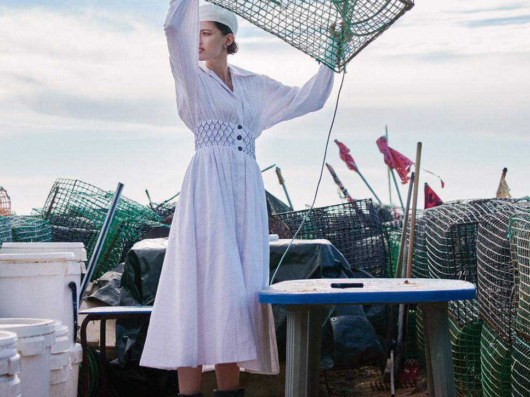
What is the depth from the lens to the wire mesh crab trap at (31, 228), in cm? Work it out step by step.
Edge pixels: (11, 228), (51, 228)
True size parallel to the image plane ≈ 33.7 cm
Apparent size = 51 − 11 = 40 px
Focal length ≈ 840 px
Depth = focal length × true size / apparent size = 840 × 33.7 / 40 = 707.7 cm
